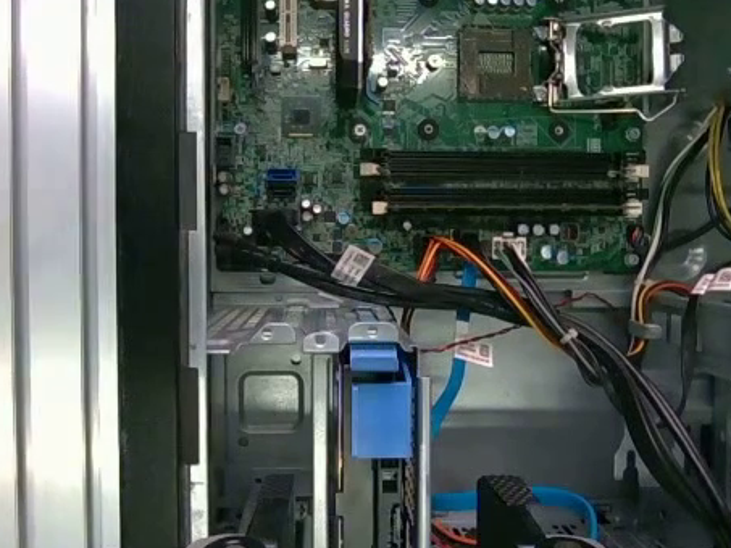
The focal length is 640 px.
- What's the straight distance from point <292, 221> over to point <655, 447>?
A. 21.0 cm B. 10.6 cm
- A
- What's the straight distance from point <594, 398> over to point <271, 398>?
A. 19.8 cm B. 4.3 cm C. 9.2 cm
- A
- What's the straight distance from point <546, 403> over to point <594, 226>?
A. 5.5 cm B. 46.0 cm C. 22.7 cm D. 11.2 cm
- D
- Tell me the distance from the viewpoint to point <292, 221>.
A. 16.2 cm B. 35.6 cm
- B
- how far away is point <546, 403> from the camera in this shot
A. 179.7 cm B. 39.8 cm C. 84.5 cm
- B
